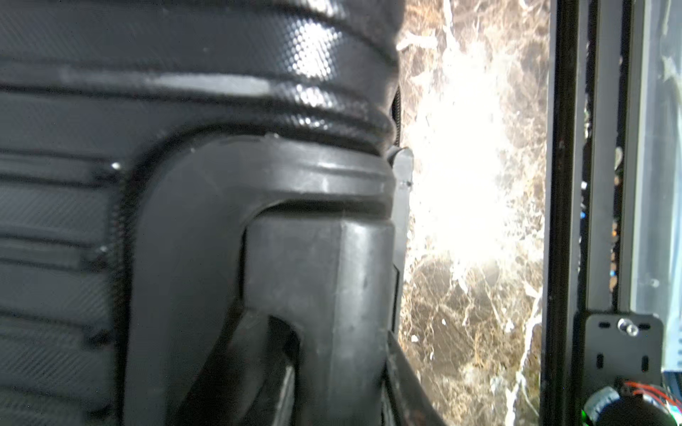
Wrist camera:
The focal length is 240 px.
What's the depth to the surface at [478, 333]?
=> 10.2 inches
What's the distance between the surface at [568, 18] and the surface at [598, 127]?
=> 4.2 inches
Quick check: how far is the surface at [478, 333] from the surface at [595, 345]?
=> 4.2 inches
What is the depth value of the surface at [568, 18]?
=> 9.4 inches
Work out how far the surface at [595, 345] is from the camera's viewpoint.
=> 9.4 inches
